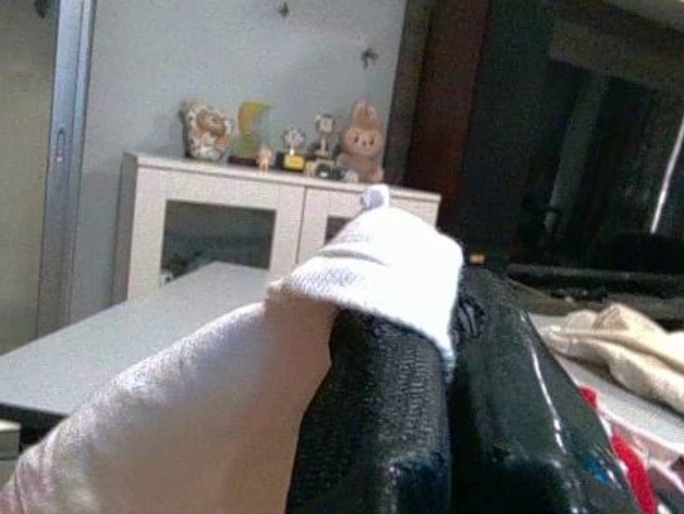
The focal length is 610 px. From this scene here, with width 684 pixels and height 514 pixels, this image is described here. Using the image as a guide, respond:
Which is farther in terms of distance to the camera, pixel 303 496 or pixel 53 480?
pixel 53 480

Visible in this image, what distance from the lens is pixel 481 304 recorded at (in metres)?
0.080

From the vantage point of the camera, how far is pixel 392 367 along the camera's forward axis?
65 millimetres

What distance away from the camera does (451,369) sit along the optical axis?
71 millimetres

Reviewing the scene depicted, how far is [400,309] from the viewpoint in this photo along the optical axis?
70 mm

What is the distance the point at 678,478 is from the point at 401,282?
1.702 feet

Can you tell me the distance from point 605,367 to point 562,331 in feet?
0.313

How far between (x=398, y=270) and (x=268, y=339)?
0.026 m

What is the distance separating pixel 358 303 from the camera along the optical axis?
71mm

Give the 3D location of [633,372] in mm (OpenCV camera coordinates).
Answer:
(381, 151, 771)

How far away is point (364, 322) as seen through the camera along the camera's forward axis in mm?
71

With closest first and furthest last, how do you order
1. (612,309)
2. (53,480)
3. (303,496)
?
(303,496), (53,480), (612,309)

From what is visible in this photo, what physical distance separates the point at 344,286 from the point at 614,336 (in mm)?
886

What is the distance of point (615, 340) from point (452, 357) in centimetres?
87.8

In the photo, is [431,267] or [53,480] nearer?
[431,267]

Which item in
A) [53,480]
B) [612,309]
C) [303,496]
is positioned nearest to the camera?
[303,496]

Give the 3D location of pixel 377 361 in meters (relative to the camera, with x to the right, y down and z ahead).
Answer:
(0.004, 0.011, 0.065)

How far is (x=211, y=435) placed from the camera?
4.15 inches

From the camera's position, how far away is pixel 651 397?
751 mm

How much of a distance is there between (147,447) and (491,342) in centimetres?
7.3

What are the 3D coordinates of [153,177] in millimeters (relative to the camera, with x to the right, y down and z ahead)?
(-395, -166, 1305)

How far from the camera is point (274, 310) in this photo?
9.0 centimetres
